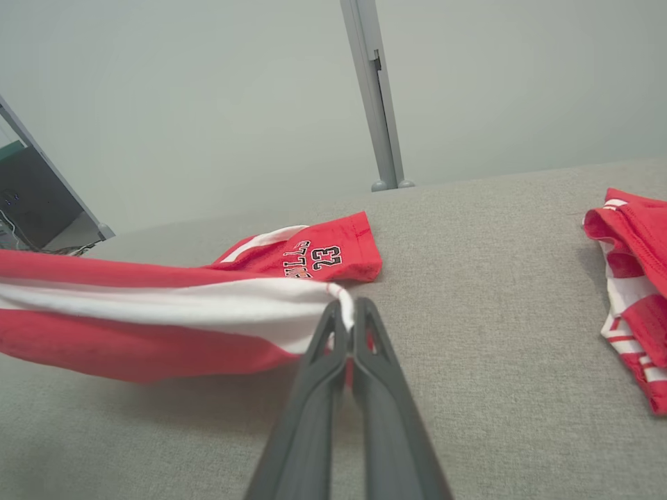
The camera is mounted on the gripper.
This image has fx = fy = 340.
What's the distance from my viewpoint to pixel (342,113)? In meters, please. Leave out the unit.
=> 0.758
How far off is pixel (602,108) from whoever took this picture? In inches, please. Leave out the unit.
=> 23.7
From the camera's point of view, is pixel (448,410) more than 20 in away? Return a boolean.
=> False
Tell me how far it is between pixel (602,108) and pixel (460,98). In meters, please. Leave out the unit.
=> 0.247
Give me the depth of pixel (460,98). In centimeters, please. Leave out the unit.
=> 66.1
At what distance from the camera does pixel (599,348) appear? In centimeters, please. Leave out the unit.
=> 21.6
